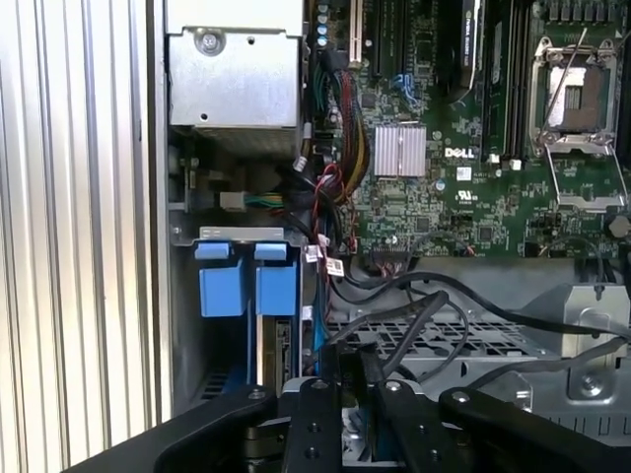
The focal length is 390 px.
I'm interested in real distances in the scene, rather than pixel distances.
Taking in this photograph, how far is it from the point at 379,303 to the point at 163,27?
10.79 inches

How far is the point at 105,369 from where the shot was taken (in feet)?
1.179

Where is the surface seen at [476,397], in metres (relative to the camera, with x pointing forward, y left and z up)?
(0.103, -0.043, -0.041)

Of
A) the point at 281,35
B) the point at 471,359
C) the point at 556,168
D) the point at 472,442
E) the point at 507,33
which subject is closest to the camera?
the point at 472,442

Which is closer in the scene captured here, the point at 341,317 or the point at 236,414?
the point at 236,414

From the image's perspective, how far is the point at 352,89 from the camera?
0.875 feet

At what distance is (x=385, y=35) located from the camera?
328 mm

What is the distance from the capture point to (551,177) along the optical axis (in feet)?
1.142

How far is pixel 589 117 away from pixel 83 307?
48.5cm

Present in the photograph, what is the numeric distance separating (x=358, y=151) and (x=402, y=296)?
152mm

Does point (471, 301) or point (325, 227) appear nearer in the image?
point (325, 227)

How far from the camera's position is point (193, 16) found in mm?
183

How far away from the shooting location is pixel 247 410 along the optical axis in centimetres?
10.0

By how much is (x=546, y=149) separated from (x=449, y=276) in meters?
0.140

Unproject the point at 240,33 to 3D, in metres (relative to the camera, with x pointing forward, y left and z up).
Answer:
(0.187, 0.036, 0.101)

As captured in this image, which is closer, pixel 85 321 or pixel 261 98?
pixel 261 98

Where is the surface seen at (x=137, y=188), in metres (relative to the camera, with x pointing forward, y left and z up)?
(0.351, 0.160, 0.048)

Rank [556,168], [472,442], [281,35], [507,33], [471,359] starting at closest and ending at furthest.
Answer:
[472,442], [281,35], [471,359], [507,33], [556,168]

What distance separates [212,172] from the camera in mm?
235

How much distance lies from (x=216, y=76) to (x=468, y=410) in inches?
6.91

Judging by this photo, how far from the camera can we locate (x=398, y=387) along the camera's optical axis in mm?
108

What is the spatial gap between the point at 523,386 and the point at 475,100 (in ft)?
0.776

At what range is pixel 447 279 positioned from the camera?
1.177ft
